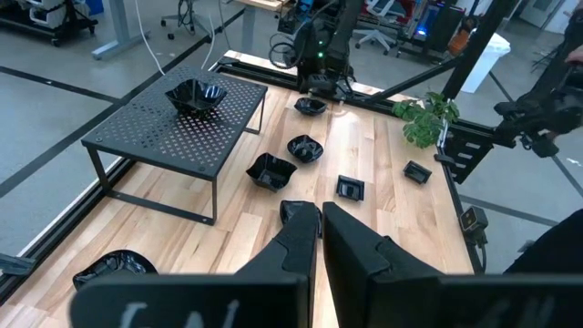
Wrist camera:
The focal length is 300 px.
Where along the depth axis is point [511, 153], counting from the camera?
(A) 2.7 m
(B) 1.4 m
A
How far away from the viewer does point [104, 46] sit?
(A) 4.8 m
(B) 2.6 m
B
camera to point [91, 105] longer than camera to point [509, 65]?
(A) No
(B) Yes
A
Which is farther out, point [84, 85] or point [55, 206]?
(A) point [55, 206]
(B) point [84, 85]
B
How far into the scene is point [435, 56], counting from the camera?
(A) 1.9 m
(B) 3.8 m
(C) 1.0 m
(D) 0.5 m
B
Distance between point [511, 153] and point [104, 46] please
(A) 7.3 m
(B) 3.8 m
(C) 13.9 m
B
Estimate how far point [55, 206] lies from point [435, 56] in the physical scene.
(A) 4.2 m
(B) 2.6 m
A
